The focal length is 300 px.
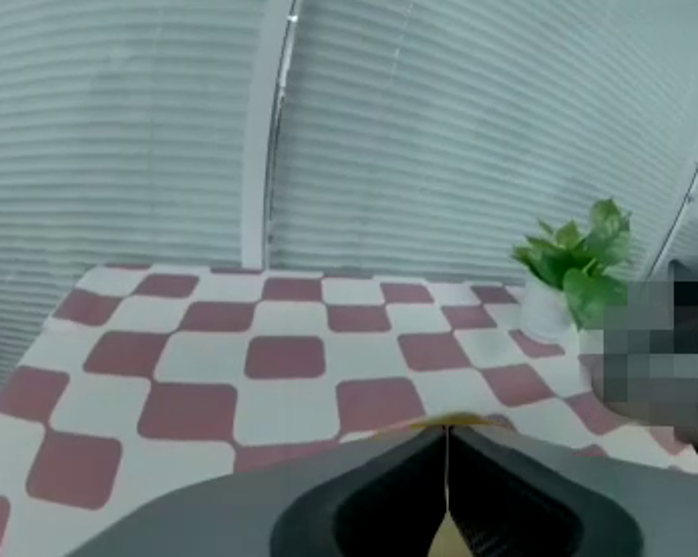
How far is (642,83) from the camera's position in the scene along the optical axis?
37.8cm

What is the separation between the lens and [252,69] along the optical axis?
0.379m

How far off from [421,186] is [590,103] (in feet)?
1.267

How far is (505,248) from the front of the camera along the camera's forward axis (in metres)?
0.557

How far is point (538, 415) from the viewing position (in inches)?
10.57

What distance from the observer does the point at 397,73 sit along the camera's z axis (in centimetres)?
39.7

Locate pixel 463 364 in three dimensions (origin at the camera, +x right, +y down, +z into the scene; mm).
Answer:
(134, 107, 340)

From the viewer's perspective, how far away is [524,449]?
77 mm

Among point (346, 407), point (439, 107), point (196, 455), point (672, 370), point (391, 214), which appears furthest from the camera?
point (391, 214)

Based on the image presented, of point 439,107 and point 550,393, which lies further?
point 439,107

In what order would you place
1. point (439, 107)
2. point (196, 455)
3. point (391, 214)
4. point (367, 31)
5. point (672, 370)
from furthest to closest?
point (391, 214)
point (439, 107)
point (367, 31)
point (196, 455)
point (672, 370)

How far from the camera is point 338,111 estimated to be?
42.2 cm

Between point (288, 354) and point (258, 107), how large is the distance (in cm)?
31.2

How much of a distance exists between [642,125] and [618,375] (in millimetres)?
734

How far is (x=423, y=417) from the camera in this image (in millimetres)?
271

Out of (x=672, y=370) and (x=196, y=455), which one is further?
(x=196, y=455)

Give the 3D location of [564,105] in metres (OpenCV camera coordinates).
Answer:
(0.374, -0.331, 0.417)

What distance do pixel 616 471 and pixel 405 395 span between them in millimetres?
259

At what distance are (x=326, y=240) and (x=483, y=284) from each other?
301 mm

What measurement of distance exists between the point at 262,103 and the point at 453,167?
30.8cm

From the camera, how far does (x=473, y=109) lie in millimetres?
425

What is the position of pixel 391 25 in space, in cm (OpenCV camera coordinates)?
(3.7, -36.2, 36.2)

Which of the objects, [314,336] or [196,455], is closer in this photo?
[196,455]
